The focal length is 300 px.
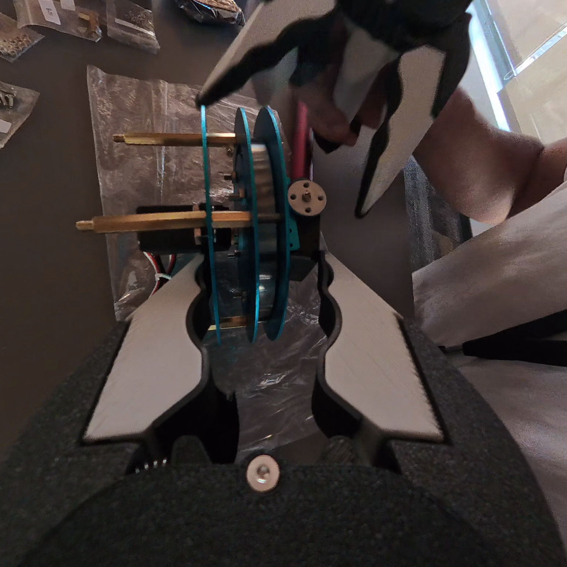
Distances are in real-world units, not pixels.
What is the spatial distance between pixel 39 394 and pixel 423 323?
311 mm

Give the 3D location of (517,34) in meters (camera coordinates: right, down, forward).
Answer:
(1.560, -1.668, 2.071)

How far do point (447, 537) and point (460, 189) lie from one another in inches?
14.74

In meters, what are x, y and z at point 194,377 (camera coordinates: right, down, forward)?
(-0.022, 0.023, 0.072)

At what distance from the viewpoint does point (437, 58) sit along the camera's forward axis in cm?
16.8

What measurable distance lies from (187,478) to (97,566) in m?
0.015

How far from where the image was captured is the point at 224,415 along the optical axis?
0.182 metres

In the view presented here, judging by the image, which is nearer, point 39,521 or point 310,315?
point 39,521

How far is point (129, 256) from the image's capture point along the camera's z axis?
19.1 cm

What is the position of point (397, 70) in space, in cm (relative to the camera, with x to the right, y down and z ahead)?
(6.1, -11.6, 16.4)

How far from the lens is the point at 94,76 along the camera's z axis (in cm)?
22.7

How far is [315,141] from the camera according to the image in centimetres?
29.4

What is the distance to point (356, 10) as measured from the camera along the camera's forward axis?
174 mm

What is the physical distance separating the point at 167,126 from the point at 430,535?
0.940ft

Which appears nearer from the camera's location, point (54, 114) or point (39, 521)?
point (39, 521)

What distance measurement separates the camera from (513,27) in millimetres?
2113

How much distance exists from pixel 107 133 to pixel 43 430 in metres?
0.228

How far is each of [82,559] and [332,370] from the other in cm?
5.7

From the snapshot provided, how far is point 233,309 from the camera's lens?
0.203 metres

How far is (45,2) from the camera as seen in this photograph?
0.746 ft
